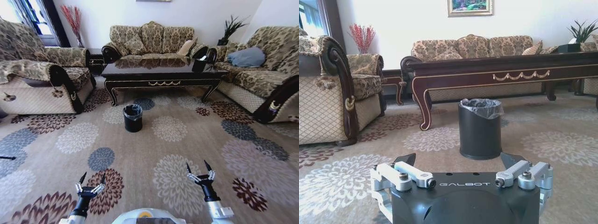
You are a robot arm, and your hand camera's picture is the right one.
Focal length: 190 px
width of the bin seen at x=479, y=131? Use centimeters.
20.3 cm.
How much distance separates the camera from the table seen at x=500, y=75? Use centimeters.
139.4 cm.
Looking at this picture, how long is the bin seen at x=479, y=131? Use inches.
12.5 in.
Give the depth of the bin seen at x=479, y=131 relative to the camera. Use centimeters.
86.7 cm.
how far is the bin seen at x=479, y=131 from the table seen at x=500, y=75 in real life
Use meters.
0.690 m.
